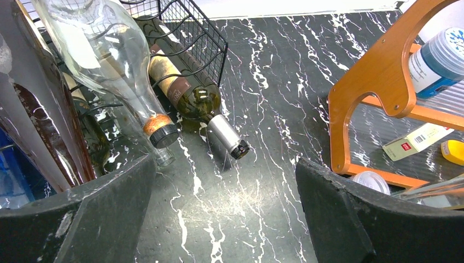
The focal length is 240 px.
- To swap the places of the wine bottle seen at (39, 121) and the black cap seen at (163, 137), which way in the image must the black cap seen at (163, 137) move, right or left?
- Left.
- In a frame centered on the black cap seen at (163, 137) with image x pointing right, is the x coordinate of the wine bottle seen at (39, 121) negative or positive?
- Negative.
